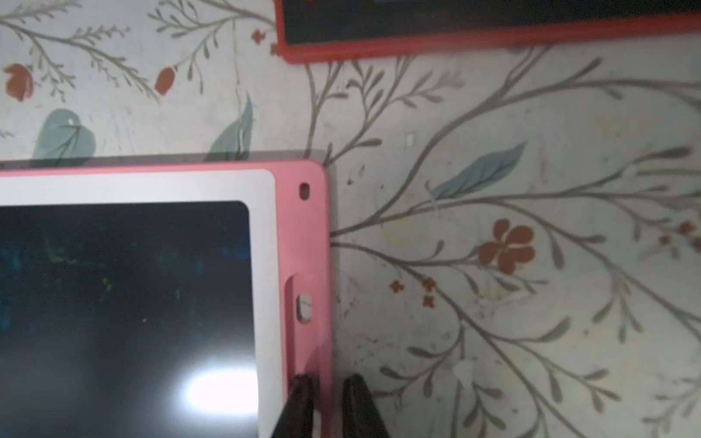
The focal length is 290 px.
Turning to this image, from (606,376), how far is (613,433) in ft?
0.056

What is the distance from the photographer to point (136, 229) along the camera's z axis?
88 mm

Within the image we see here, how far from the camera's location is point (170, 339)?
0.090m

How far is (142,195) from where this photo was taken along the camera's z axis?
3.46 inches

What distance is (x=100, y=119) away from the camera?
0.092 meters

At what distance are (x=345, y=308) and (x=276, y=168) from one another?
46mm

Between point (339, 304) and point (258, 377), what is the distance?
3.3cm

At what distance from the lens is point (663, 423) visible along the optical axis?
9.3 centimetres

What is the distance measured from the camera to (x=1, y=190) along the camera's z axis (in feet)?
0.294

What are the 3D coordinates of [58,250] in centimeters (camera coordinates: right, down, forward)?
(-9.6, 1.0, 9.0)

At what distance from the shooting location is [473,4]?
0.086 metres

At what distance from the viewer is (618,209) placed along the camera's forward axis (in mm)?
90

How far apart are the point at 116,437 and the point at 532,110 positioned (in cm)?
16.5

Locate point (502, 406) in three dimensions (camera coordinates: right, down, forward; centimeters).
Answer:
(4.7, 5.5, 9.3)

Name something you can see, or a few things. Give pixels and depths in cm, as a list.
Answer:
- writing tablet (262, 187): 8.7 cm
